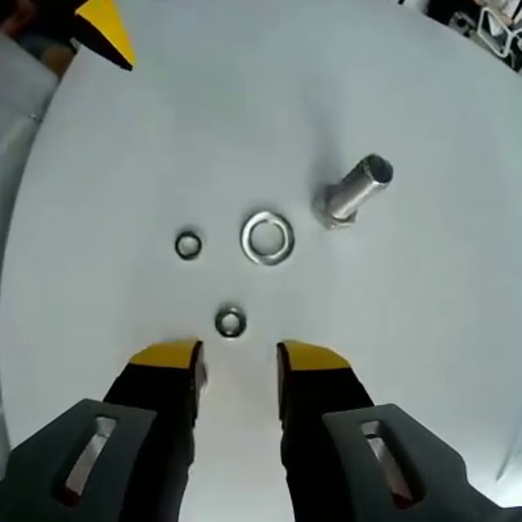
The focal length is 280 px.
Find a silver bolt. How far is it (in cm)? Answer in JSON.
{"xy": [338, 201], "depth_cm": 15.7}
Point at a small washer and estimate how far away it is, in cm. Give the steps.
Position in the image: (274, 258)
Endpoints: (267, 211), (267, 264)
Apparent size = 264 - 211 = 53 px
Actual size ≈ 3.5 cm
Distance = focal length · actual size / apparent size = 280 · 3.5 / 53 = 18.5 cm
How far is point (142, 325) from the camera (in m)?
0.161
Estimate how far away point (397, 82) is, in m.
0.224
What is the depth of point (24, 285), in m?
0.166
